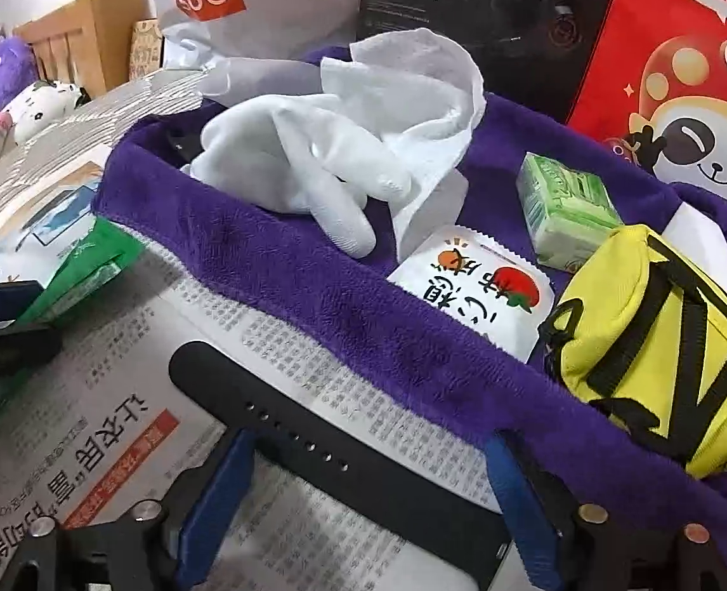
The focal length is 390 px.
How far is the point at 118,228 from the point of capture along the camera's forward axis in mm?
158

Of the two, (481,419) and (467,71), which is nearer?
(481,419)

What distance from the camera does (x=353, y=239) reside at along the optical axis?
16.2 cm

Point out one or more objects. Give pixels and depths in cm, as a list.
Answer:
- black watch strap [312, 446]: 11.9 cm
- green tissue pack [566, 211]: 16.2 cm
- yellow pouch [667, 338]: 10.7 cm
- white snack packet [474, 287]: 15.6 cm
- green sachet [71, 275]: 13.8 cm

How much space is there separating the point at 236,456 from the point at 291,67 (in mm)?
251

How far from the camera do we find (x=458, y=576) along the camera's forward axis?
0.094m

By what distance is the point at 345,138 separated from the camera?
15.4cm

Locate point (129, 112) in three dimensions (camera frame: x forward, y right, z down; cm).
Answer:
(28.5, -21.5, -17.4)

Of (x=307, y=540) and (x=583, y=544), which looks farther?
(x=307, y=540)

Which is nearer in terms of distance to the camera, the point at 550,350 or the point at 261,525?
the point at 261,525

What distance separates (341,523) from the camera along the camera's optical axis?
0.338 ft

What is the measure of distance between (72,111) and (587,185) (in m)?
0.480

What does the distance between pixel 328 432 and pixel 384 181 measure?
0.336ft

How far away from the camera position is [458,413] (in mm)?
117

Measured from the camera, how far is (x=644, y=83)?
0.624 feet

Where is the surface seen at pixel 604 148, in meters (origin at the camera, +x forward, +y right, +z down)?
(0.216, 0.163, -0.105)

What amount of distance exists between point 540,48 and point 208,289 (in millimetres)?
286

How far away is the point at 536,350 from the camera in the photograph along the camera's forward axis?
143 millimetres
